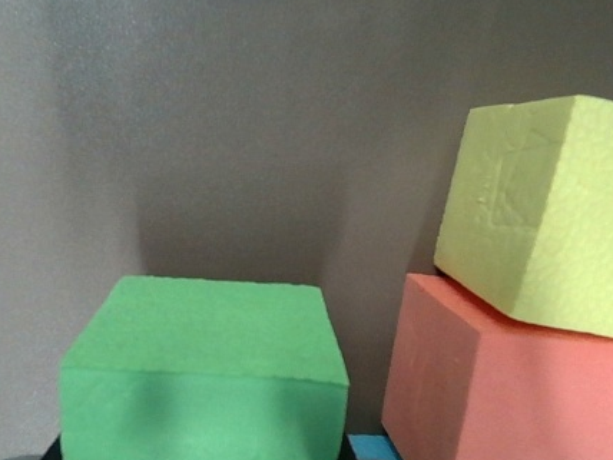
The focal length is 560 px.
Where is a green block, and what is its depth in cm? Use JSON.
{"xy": [205, 387], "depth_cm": 11.2}
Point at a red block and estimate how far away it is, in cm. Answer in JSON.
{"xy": [543, 414], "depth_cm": 15.5}
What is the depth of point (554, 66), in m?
0.195
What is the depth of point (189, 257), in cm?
19.8
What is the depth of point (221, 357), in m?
0.118
